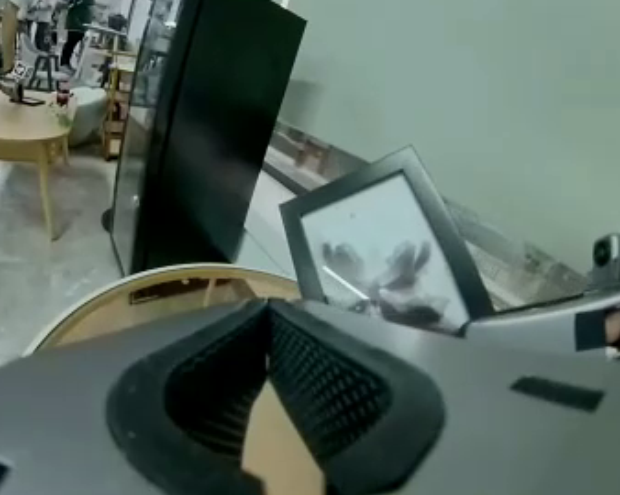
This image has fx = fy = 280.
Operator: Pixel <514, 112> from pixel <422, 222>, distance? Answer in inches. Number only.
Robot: 25.2
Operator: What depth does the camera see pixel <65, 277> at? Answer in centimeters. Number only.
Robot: 81.3
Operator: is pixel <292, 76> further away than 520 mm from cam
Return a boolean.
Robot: true
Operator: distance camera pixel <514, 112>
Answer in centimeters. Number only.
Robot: 56.6
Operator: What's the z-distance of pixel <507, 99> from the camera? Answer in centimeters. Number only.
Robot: 56.8
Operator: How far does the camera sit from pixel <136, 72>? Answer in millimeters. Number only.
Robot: 691
